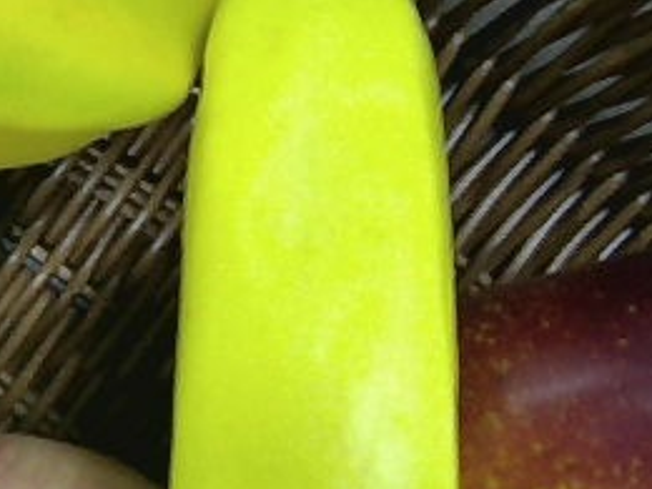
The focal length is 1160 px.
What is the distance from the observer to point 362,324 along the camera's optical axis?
0.459 ft

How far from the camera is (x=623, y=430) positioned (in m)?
0.165

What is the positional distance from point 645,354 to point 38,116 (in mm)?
91

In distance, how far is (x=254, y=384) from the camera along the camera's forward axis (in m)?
0.139

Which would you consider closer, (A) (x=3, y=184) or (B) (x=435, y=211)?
(B) (x=435, y=211)

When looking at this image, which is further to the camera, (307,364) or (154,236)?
(154,236)

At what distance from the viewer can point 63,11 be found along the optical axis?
146 mm

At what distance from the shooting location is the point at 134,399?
21.6cm

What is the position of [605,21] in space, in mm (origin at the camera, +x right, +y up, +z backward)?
(45, 37, -192)

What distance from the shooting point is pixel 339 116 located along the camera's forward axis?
0.492 feet

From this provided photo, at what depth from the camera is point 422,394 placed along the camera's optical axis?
140 mm

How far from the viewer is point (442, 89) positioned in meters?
0.213

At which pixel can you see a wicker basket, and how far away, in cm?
(630, 21), 19.1 cm

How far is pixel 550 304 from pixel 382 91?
0.153 feet

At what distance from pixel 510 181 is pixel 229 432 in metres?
0.097

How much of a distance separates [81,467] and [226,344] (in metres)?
0.047

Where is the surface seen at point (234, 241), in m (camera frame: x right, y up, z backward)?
(-0.012, 0.000, -0.145)
